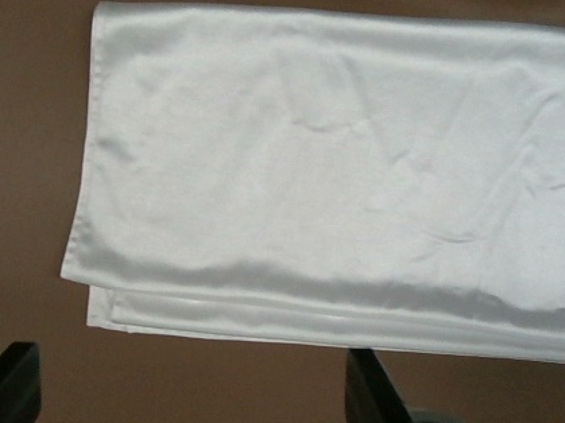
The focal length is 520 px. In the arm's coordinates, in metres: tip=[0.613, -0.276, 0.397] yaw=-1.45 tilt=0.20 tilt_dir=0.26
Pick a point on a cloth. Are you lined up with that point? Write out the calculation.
Cloth: pixel (305, 175)
Going straight down, the gripper lands at: (229, 273)
Error right in the image ≈ 0.085 m
Error up in the image ≈ 0.104 m
Image right, in the arm's axes = (cos(yaw), sin(yaw)) = (cos(-1.45), sin(-1.45)) = (0.121, -0.993)
Image up, in the arm's axes = (-sin(yaw), cos(yaw)) = (0.993, 0.121)
Move = error right × image right + error up × image up = 0.085 × (0.121, -0.993) + 0.104 × (0.993, 0.121) = (0.114, -0.072) m
Goal = tip + move = (0.613, -0.276) + (0.114, -0.072) = (0.727, -0.348) m
Length of the move = √(0.114² + (-0.072)²) = 0.135 m
Lined up (within 0.02 m)? 0.135 ≥ 0.02, so no
